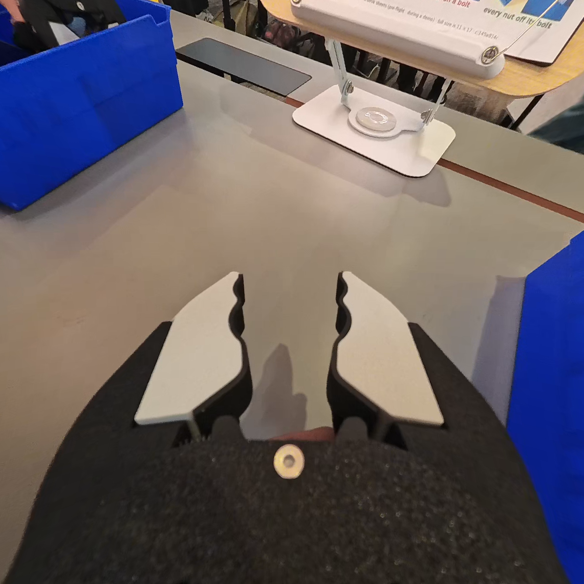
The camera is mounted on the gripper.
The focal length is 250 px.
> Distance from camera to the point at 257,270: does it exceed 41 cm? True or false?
False.
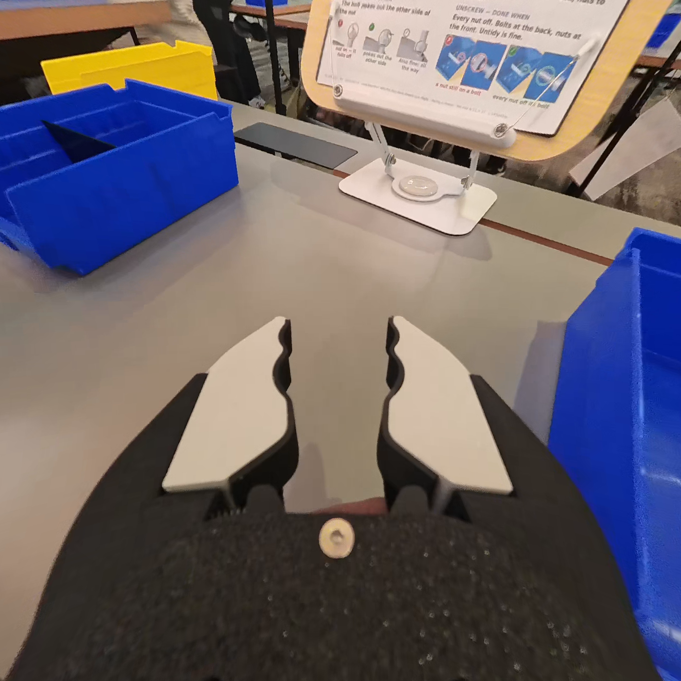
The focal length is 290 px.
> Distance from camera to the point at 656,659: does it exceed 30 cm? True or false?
False.
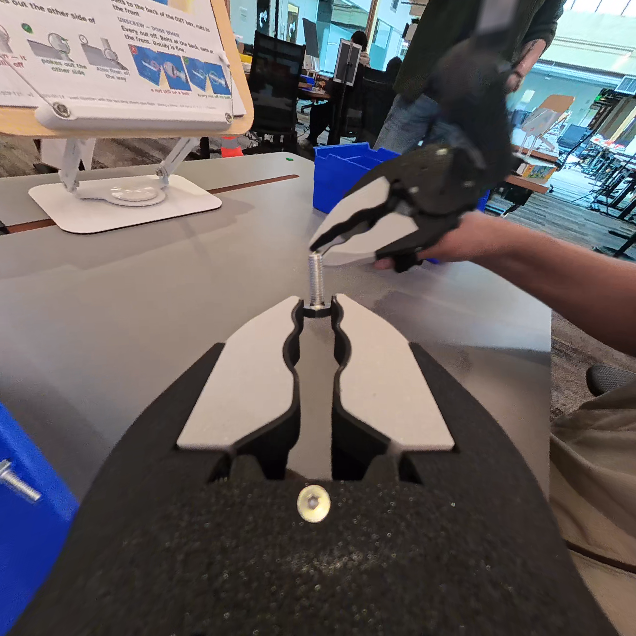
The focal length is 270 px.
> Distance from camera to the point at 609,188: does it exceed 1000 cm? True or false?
False.
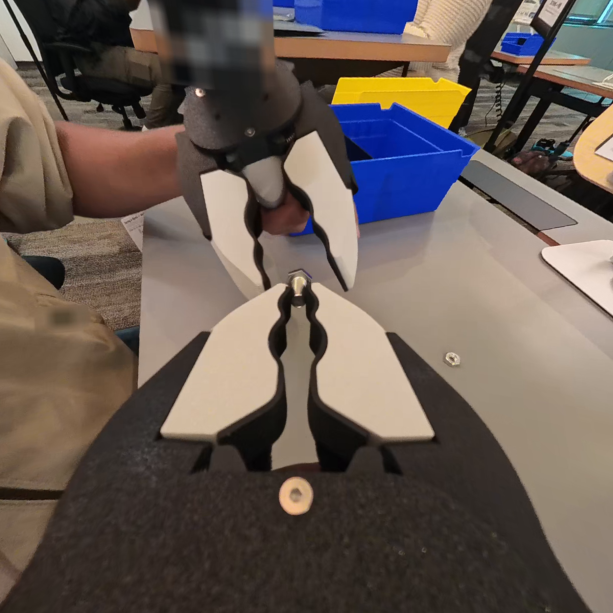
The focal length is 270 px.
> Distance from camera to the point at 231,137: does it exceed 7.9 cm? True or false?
True.
